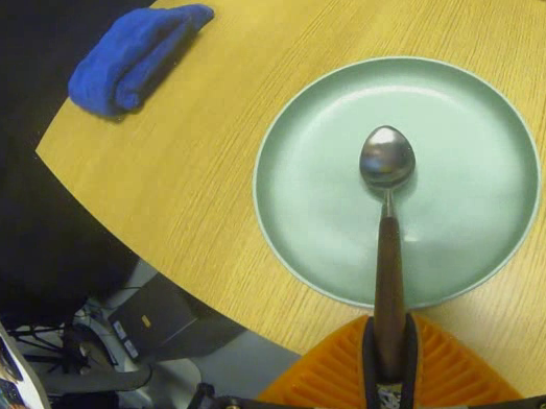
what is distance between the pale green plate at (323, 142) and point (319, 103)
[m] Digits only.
0.04
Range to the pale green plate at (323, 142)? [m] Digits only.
0.27
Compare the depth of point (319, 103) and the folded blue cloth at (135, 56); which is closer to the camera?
point (319, 103)
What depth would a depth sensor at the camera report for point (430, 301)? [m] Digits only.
0.19
